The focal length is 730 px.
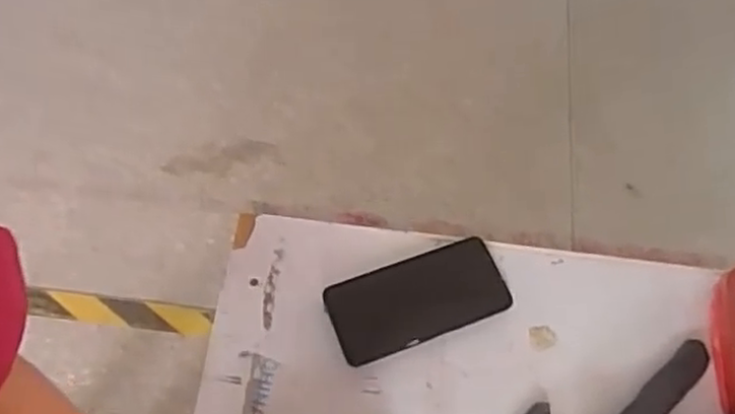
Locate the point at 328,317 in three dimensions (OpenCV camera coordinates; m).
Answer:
(-0.036, 0.101, 0.666)

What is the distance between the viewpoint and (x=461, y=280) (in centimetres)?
67.9

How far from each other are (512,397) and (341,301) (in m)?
0.176

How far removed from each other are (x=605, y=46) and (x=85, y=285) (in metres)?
1.651

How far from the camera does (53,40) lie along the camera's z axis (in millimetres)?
1912

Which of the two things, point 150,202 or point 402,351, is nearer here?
point 402,351

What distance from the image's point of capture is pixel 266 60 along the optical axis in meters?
1.859

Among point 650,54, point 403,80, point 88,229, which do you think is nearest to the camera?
point 88,229

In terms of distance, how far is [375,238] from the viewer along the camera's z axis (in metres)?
0.702

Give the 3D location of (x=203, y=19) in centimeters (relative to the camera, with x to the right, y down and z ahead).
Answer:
(-44.4, -50.7, 196.7)

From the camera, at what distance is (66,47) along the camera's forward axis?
1898mm

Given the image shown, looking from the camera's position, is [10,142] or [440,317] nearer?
[440,317]

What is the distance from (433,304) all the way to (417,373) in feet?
0.210

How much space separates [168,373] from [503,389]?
2.980 ft

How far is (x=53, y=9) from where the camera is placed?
6.504 feet

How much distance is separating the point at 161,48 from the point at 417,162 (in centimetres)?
76.9

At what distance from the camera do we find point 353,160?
1.652 meters

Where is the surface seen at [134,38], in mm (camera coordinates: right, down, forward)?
(-613, -445, 1914)

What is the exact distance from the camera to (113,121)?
176.3cm

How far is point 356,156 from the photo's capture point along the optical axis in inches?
65.23

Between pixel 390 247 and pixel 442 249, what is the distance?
5.0cm

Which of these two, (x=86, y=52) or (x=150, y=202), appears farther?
(x=86, y=52)

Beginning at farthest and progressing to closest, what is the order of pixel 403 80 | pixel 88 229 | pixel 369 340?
pixel 403 80 > pixel 88 229 > pixel 369 340
